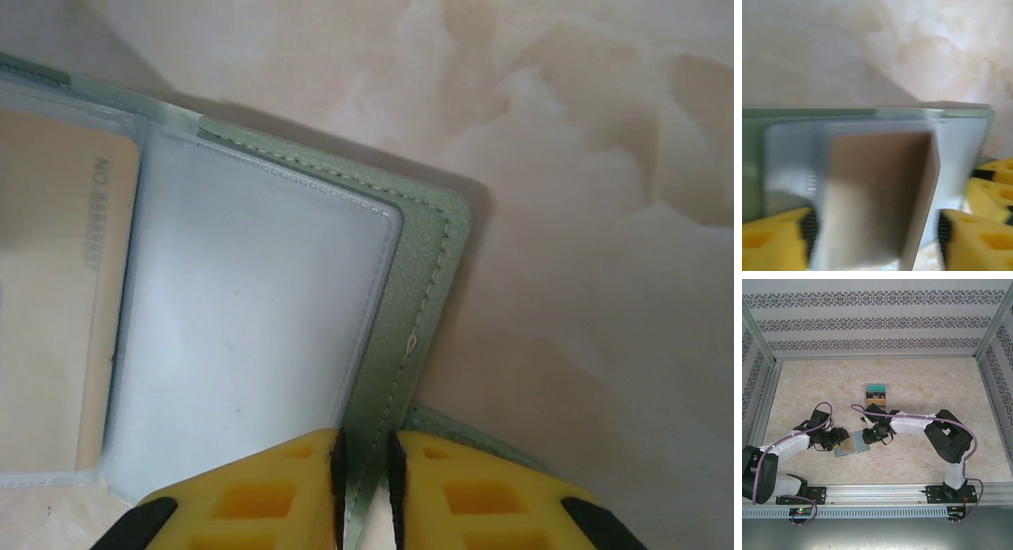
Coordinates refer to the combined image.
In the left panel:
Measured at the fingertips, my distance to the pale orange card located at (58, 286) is 75 millimetres.
